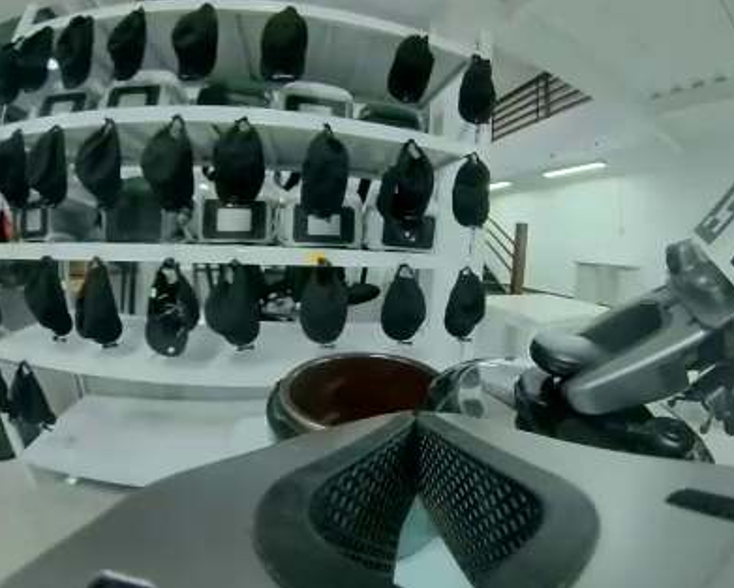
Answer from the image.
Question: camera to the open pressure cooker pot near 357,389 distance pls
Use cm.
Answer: about 46.7 cm

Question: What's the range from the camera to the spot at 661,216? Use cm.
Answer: about 246.9 cm

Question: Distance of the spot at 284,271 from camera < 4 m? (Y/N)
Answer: Y

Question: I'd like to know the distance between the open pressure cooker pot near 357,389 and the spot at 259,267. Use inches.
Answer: about 73.1 in

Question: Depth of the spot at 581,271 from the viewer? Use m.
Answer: about 3.619 m

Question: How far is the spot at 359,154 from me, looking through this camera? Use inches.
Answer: about 42.5 in

